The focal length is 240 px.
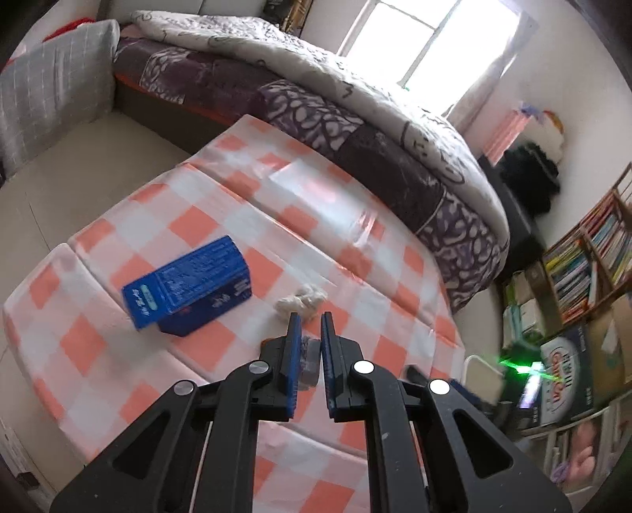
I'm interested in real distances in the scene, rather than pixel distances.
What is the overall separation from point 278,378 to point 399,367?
0.310m

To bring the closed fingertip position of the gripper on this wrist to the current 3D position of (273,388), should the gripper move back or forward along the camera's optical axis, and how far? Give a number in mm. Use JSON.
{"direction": "back", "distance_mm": 58}

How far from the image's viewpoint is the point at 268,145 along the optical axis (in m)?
0.489

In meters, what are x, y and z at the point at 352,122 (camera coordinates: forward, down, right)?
(0.533, -0.350, 0.103)

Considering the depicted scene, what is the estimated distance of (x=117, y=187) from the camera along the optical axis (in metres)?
0.589

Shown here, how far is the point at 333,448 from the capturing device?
0.748 feet

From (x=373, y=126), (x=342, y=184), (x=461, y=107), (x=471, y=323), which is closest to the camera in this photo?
(x=342, y=184)

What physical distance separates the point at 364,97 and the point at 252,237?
49.4 cm

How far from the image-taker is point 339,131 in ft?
1.676

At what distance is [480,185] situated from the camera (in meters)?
0.549

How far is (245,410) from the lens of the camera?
0.187 ft

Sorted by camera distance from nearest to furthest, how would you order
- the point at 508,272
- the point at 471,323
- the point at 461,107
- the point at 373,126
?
the point at 373,126, the point at 471,323, the point at 508,272, the point at 461,107

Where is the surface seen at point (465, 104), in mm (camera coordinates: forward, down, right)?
(1558, -1452, 1423)

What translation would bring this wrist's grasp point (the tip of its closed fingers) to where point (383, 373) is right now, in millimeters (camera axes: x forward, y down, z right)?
(-57, 3, 25)

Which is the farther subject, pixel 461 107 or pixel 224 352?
pixel 461 107

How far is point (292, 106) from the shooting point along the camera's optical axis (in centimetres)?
51.0

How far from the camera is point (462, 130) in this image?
5.834ft

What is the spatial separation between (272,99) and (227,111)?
13.0cm

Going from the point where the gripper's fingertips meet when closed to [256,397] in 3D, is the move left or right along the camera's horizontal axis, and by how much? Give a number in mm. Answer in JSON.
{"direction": "left", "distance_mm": 17}

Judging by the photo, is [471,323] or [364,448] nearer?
[364,448]

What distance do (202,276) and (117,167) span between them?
0.772 m

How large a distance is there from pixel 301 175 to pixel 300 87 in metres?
0.331

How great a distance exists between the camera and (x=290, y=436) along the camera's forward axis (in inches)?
8.73

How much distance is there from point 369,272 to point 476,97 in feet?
7.677

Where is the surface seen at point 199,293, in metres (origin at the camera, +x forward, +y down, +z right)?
(0.238, 0.033, -0.118)

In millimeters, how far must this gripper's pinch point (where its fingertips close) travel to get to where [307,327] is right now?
171

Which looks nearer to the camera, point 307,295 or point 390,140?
point 307,295
